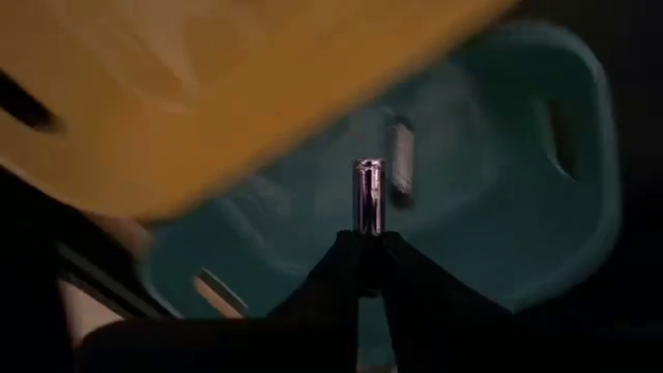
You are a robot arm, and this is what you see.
Find the distance between the surface at (530, 167) and the camera.
Answer:
151 mm.
Tell me which of the teal tray at (497, 207) and the surface at (585, 193) sits nearer to the lens.
Answer:
The surface at (585, 193).
Depth reading at the surface at (164, 261)?
Answer:
140 mm.
How far into the scene is the silvery battery at (369, 197), counting from the camera?
Answer:
110 mm.
Distance from the silvery battery at (369, 197) to the teal tray at (497, 207)?
Answer:
90 mm.
Straight-line distance, the surface at (164, 261) to the surface at (25, 146)?
Answer:
64 mm.
Checking: how far is the surface at (197, 56) from my camera right now?
Answer:
138 mm.
What's the camera depth reading for the surface at (612, 39)?
Answer:
158 mm.
